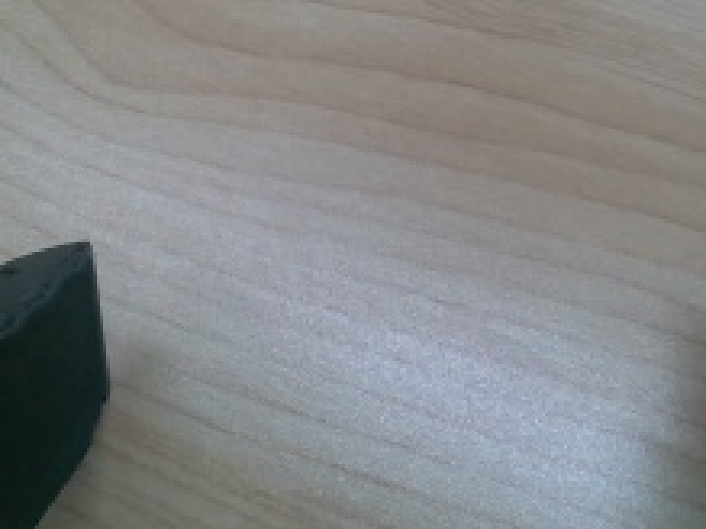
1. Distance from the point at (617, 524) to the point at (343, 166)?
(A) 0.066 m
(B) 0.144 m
A
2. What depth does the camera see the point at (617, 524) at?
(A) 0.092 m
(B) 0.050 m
A
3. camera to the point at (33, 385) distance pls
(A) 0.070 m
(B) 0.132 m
A
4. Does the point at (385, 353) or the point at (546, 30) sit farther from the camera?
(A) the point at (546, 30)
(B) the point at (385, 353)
A
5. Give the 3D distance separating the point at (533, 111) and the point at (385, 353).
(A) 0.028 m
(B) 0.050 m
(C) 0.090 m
B
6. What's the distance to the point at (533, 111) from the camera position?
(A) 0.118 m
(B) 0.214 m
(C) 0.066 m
A
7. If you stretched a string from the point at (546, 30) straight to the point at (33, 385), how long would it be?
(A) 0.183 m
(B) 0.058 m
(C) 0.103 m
C
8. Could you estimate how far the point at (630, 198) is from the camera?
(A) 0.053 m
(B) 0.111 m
B
